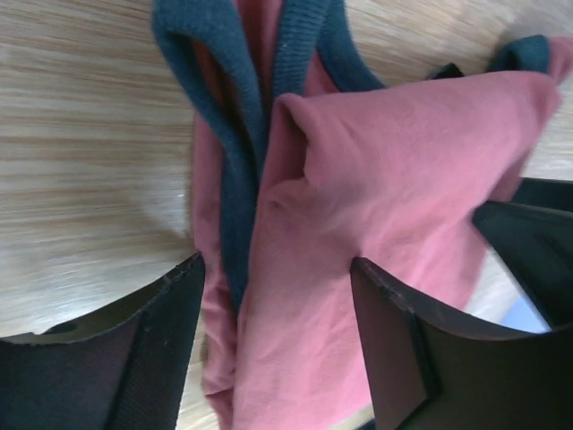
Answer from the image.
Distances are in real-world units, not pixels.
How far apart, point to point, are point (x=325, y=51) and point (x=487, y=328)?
They're about 0.099m apart.
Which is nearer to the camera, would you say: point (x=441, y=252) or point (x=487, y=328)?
Point (x=487, y=328) sits closer.
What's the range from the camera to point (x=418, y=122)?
0.119m, roughly.
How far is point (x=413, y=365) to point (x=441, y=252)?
Around 0.124m, point to point.
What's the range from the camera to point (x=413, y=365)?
The depth is 0.078m.
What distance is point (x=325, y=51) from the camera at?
0.122m.
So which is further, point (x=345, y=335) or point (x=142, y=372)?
Point (x=345, y=335) lies farther out.
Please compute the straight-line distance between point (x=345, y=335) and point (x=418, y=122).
Just about 0.100m.
